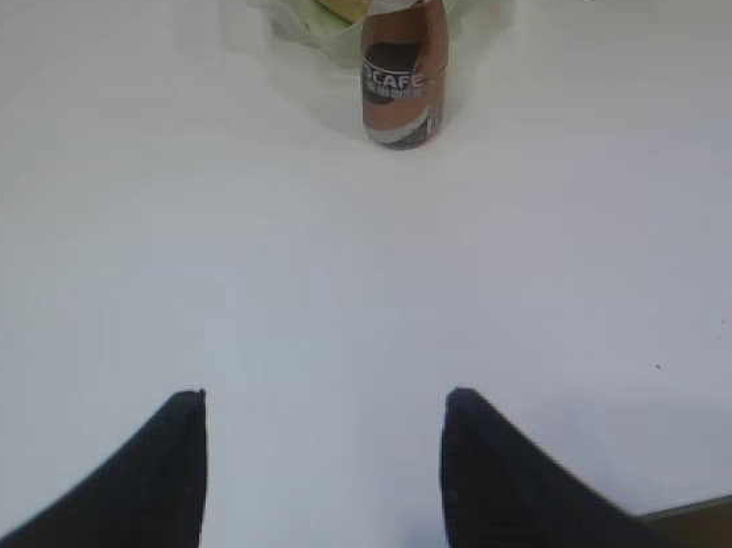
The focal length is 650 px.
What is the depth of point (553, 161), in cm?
44.6
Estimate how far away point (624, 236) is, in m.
0.40
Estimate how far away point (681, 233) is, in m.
0.40
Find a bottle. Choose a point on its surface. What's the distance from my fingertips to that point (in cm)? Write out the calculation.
Where the fingertips would meet: at (323, 437), depth ≈ 12.0 cm
Bottle: at (405, 27), depth ≈ 39.3 cm
Ahead = object depth - fingertip depth = 39.3 - 12.0 = 27.3 cm
Right of the fingertips ≈ 5.5 cm
Down from the fingertips ≈ -17.6 cm
Total distance = sqrt(ahead^2 + right^2 + down^2) = sqrt(27.3^2 + 5.5^2 + (-17.6)^2) = 32.9 cm
